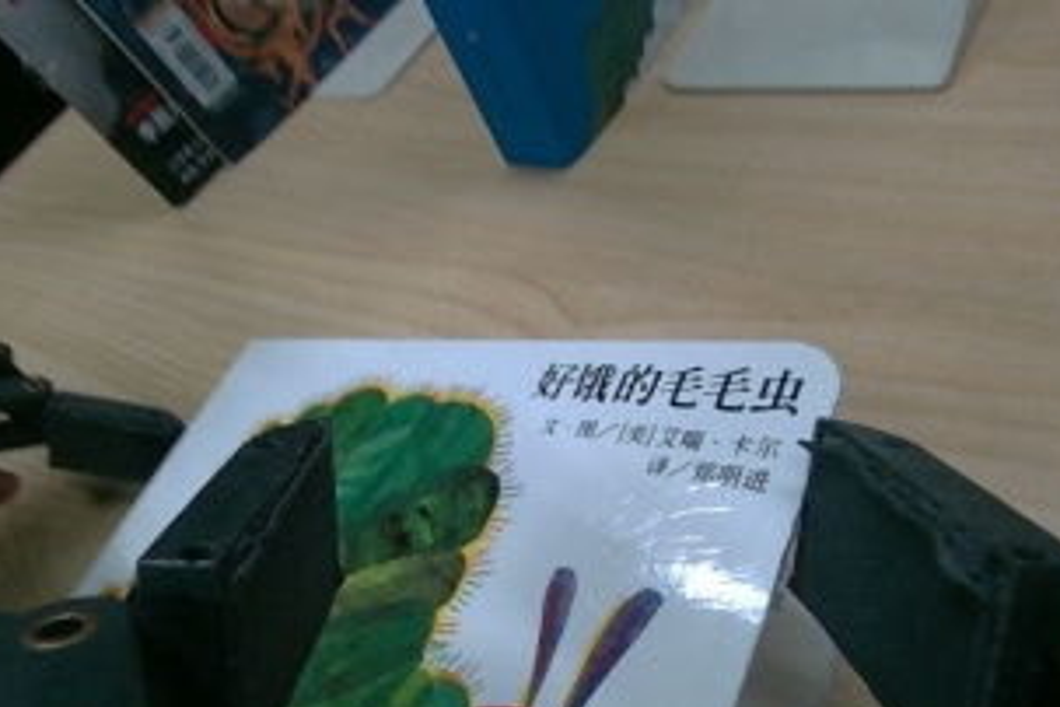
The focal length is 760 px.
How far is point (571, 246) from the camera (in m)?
0.22
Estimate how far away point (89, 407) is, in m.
0.22
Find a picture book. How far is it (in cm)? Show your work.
Pixel: (75, 43)
Opposite edges: (69, 108), (124, 54)
Size in pixels = sqrt((124 - 69)^2 + (108 - 54)^2) = 77 px
Real size ≈ 3.1 cm
Depth = focal length * real size / size in pixels = 760 * 3.1 / 77 = 30.6 cm
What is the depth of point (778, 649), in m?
0.13
